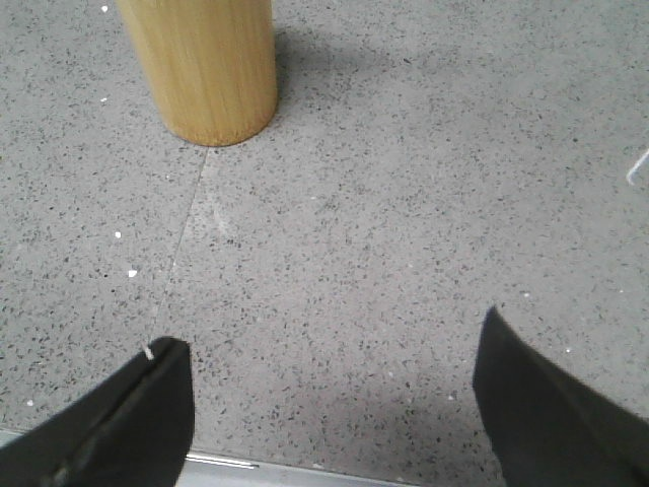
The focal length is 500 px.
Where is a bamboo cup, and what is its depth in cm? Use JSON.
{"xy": [204, 66], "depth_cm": 26.6}
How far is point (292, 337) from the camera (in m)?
0.266
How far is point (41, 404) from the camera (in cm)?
25.0
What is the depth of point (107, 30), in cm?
37.3
